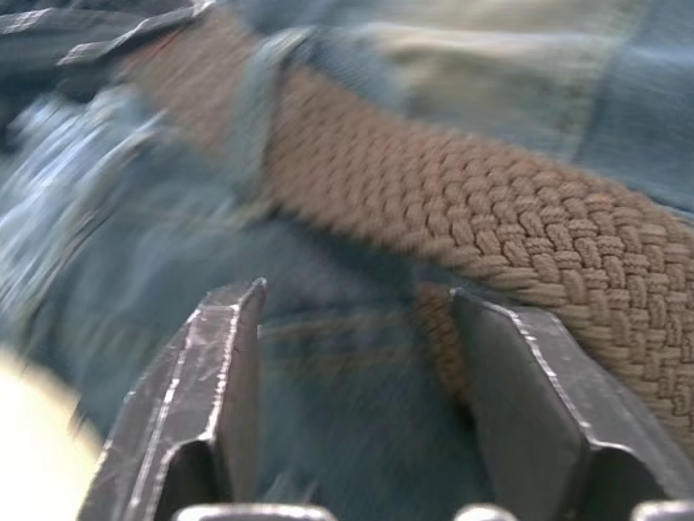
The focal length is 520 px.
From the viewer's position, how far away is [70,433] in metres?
0.228

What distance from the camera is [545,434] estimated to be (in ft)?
0.228

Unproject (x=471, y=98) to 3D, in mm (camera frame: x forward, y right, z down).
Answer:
(194, 47, -61)

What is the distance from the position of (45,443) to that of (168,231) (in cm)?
12.2

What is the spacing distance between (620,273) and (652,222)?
0.014 meters

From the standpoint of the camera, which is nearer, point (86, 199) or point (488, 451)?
point (488, 451)

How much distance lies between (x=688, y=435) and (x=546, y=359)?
3.4 cm

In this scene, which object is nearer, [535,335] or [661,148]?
[535,335]

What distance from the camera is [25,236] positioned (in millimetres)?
238

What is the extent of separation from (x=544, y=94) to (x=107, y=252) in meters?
0.178

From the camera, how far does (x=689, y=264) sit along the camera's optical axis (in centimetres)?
9.2

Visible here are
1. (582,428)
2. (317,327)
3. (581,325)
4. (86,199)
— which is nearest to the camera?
(582,428)

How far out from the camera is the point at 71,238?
0.711 feet

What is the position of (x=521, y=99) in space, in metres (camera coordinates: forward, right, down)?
(0.184, 0.062, -0.057)

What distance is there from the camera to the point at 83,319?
0.202m

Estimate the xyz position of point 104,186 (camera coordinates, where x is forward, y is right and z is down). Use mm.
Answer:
(216, -104, -32)

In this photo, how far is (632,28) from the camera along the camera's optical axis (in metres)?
0.180

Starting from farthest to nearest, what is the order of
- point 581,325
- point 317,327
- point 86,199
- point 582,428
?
point 86,199
point 317,327
point 581,325
point 582,428

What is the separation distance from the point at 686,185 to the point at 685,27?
65mm

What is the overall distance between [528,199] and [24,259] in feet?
0.746

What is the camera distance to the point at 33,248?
0.230 m

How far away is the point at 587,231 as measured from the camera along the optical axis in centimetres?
9.3

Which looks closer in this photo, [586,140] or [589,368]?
[589,368]
